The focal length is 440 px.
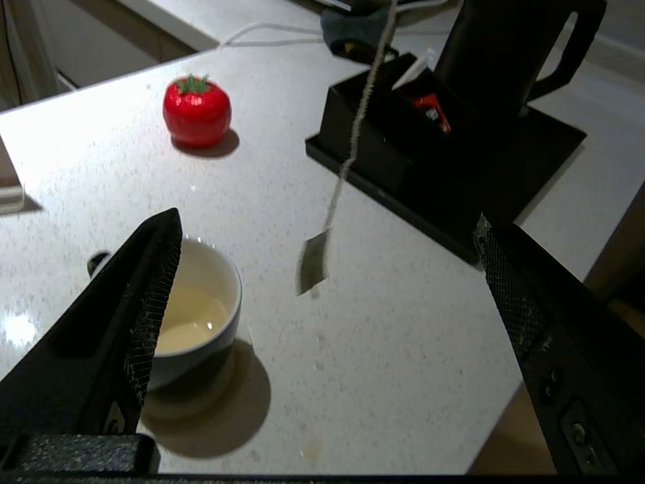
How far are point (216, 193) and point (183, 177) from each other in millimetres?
43

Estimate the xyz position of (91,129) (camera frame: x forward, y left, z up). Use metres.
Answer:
(0.492, 0.271, 0.132)

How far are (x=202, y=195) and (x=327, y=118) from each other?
160mm

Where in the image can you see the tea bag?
[312,262]

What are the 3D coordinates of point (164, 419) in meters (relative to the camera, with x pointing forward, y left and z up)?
(0.304, 0.113, -0.127)

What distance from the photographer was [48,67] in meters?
1.28

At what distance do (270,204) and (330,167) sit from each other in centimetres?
9.3

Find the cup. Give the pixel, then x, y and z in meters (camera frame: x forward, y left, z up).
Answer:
(199, 313), at (0.316, 0.091, -0.053)

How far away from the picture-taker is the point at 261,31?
2.396 feet

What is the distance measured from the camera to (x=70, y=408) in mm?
67

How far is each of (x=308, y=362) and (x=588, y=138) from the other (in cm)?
56.9

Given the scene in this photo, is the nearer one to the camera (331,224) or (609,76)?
(331,224)

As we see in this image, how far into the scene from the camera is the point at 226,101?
0.48 metres

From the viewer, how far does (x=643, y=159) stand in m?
0.65

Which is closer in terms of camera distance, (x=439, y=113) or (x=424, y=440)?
(x=424, y=440)

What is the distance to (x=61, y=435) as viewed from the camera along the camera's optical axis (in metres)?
0.06

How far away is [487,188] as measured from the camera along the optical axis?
531 mm

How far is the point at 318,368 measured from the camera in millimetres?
355

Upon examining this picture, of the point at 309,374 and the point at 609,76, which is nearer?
the point at 309,374
